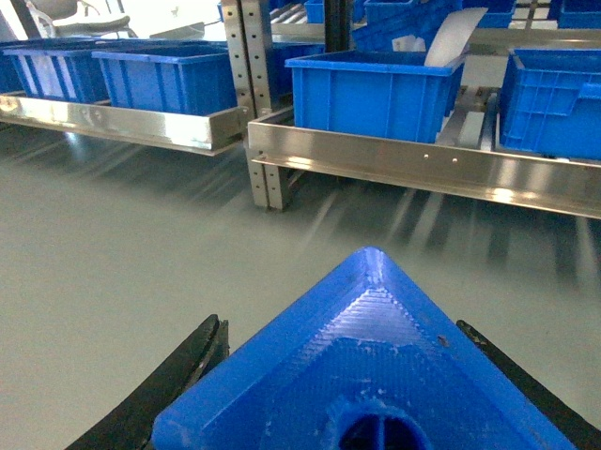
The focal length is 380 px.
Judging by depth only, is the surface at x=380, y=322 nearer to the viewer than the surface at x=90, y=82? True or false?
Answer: True
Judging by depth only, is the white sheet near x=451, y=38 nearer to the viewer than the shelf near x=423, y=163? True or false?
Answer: False
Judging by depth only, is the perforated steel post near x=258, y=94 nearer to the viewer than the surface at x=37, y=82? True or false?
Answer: True
